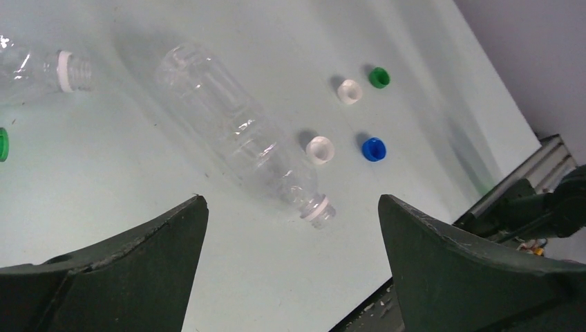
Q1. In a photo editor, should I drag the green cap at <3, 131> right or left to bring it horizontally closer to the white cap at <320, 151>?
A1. Right

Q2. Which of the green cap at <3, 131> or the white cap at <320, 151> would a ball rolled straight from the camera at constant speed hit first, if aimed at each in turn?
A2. The green cap

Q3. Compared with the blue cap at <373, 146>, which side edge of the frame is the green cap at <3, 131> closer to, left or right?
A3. Left

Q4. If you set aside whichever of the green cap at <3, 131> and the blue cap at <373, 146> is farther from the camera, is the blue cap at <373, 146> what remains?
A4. No

